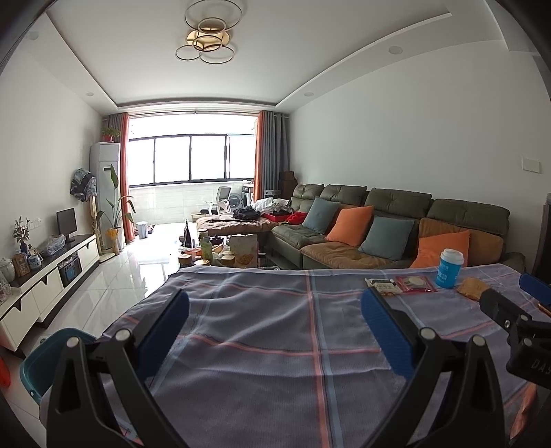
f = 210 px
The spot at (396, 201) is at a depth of 5 feet.
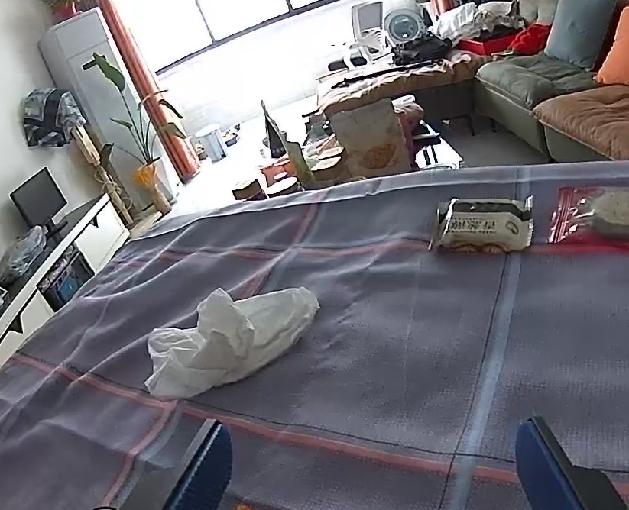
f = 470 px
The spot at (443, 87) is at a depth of 7 feet.
